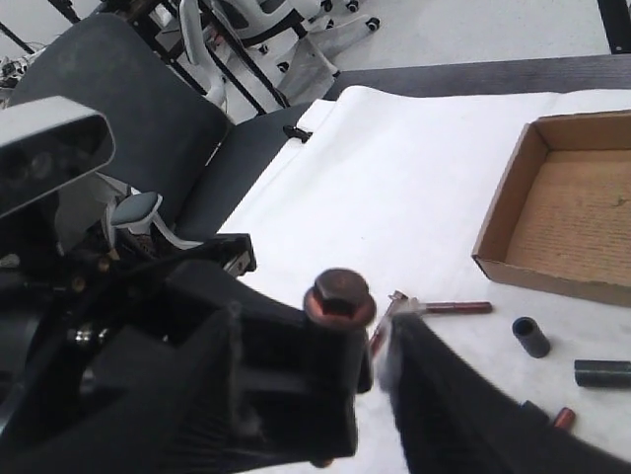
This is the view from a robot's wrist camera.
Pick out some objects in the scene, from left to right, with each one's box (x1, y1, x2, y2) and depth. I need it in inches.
- office chair: [9, 14, 309, 248], 62.1 in
- office chair: [178, 0, 226, 108], 57.8 in
- office chair: [204, 0, 380, 101], 86.3 in
- cardboard box: [473, 112, 631, 306], 16.4 in
- black cylinder: [512, 317, 551, 358], 13.7 in
- black cylinder: [575, 360, 631, 388], 12.7 in

